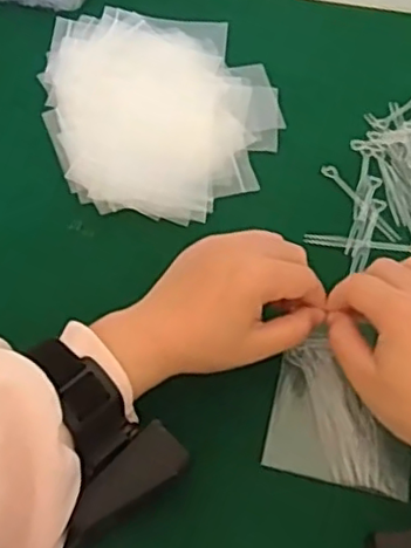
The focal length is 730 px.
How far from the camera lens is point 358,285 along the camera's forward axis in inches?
17.22

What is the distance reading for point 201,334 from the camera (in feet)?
1.391

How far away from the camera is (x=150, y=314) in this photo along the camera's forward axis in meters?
0.435

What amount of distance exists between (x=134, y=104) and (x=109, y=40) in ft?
0.281

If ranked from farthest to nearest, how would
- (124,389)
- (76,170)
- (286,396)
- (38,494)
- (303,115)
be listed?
(303,115), (76,170), (286,396), (124,389), (38,494)

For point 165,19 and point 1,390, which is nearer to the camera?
point 1,390

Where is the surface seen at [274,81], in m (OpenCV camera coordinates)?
(0.062, -0.175, 0.658)

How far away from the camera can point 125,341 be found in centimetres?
42.2

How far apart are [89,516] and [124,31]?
44.0 centimetres

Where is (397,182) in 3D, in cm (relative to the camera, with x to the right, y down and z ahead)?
(14.9, -7.3, 58.6)

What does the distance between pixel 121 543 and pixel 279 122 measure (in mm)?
370

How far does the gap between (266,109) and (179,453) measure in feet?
1.111

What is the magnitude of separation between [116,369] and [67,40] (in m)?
0.373

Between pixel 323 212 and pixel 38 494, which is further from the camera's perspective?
pixel 323 212

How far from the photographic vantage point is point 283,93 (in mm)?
652

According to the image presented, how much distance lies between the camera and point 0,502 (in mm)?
361

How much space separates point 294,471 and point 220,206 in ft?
0.692

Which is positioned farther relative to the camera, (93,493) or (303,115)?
(303,115)

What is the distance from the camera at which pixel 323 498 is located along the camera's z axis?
0.431 meters

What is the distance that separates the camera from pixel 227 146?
601 mm

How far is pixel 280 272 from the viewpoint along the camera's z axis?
1.422 feet

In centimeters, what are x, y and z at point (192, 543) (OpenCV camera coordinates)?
(-0.8, 14.5, 41.3)

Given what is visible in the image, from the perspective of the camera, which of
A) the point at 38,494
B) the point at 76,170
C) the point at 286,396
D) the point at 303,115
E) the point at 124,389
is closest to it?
the point at 38,494
